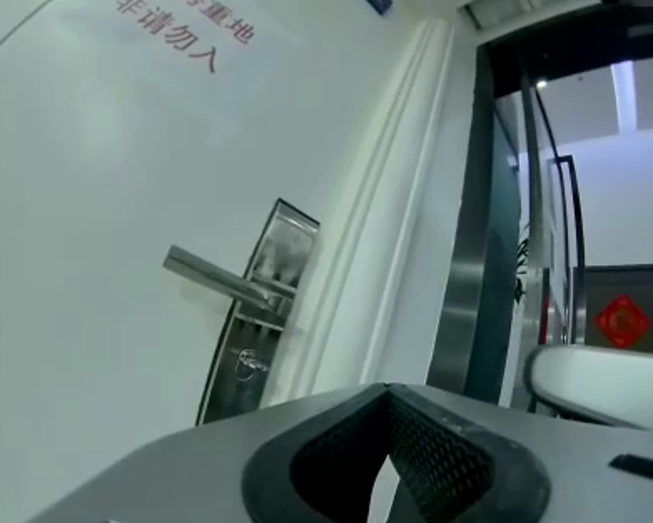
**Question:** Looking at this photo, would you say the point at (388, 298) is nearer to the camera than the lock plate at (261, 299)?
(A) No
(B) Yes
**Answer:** (A)

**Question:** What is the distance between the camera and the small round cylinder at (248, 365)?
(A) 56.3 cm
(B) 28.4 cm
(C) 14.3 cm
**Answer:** (B)

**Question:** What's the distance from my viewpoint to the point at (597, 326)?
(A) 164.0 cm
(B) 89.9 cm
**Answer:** (A)

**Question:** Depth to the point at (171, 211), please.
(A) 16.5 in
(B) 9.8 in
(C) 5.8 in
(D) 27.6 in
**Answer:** (B)

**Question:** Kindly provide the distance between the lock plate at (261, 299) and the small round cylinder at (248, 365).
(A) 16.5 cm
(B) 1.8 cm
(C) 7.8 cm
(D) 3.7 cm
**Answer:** (C)

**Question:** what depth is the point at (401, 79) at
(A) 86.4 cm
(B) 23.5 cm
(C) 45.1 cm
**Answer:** (C)

